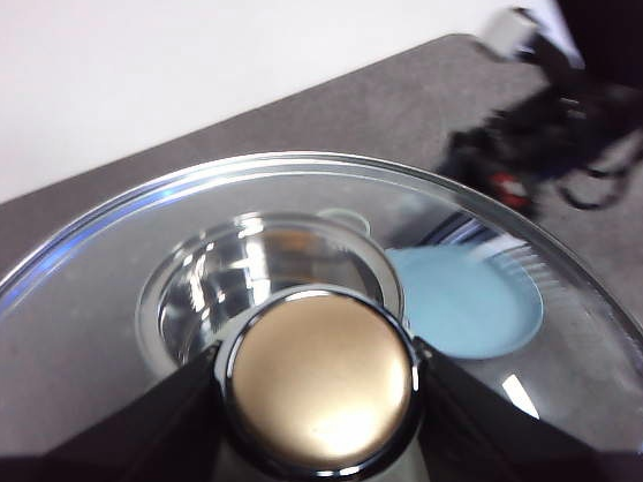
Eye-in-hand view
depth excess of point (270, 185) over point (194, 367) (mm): 97
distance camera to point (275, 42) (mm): 942
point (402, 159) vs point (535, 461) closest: point (535, 461)
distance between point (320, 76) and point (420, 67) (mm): 211
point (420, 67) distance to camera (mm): 1093
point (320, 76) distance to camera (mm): 1052
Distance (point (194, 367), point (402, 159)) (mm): 775
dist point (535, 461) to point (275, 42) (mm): 956
